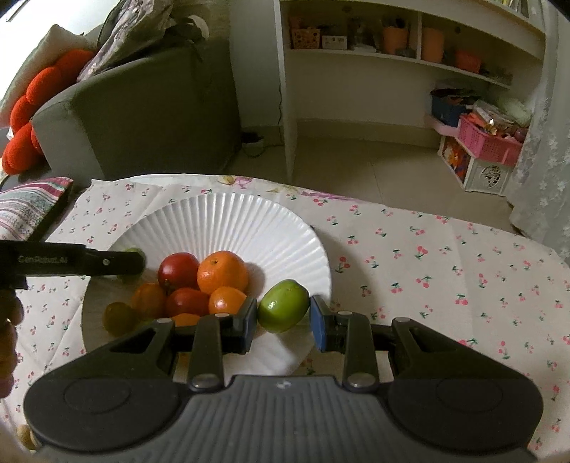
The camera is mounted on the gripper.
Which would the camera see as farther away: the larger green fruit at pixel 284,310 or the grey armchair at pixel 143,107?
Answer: The grey armchair
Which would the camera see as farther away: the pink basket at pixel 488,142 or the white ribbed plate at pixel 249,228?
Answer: The pink basket
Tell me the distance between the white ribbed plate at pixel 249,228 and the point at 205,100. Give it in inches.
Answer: 26.1 in
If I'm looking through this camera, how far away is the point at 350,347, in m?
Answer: 0.073 m
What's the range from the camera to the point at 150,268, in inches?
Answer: 9.1 in
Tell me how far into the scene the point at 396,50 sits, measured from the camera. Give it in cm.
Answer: 73.9 cm
